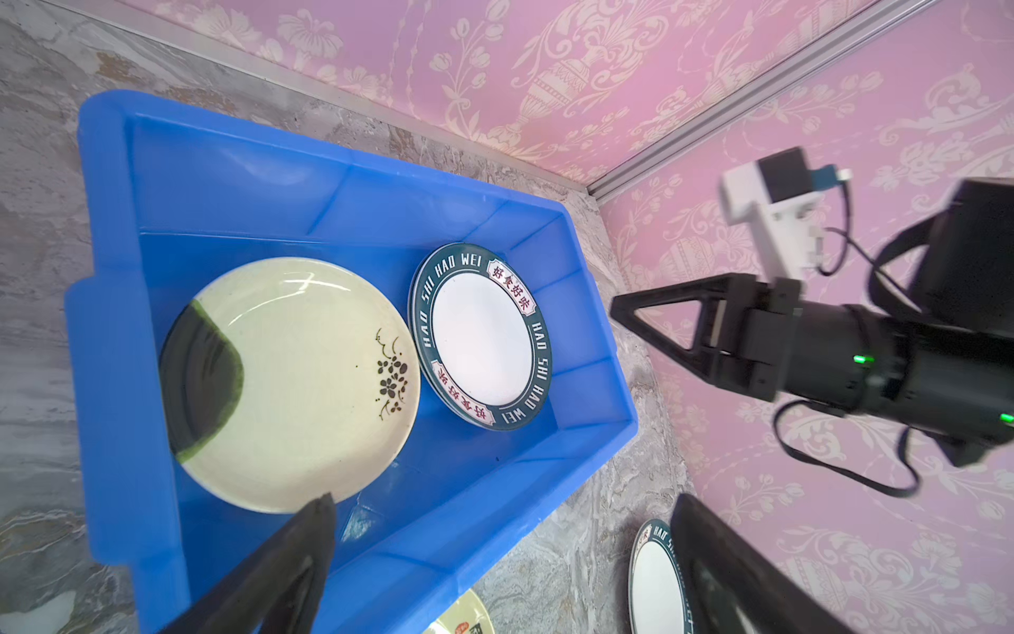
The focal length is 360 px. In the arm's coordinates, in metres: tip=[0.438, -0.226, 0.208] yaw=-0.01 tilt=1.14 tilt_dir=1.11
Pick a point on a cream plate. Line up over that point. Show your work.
Cream plate: pixel (307, 379)
Where the gripper would land: (281, 517)
Gap right in the image ≈ -0.007 m (measured in the arm's xy plane; from this camera angle, the point appears right of the landing spot)
Gap up in the image ≈ 0.075 m
Image right, in the arm's axes = (cos(yaw), sin(yaw)) = (cos(-0.01), sin(-0.01)) = (1.000, -0.010)
Image up, in the arm's axes = (-sin(yaw), cos(yaw)) = (0.010, 1.000)
Move = gap right * image right + gap up * image up = -0.007 * (1.000, -0.010) + 0.075 * (0.010, 1.000) = (-0.006, 0.075) m
New position = tip + move = (0.438, -0.226) + (-0.006, 0.075) = (0.432, -0.151) m
Length of the move = sqrt((-0.006)^2 + 0.075^2) = 0.075 m
Lined up to begin with (within 0.02 m)? 0.075 >= 0.02, so no
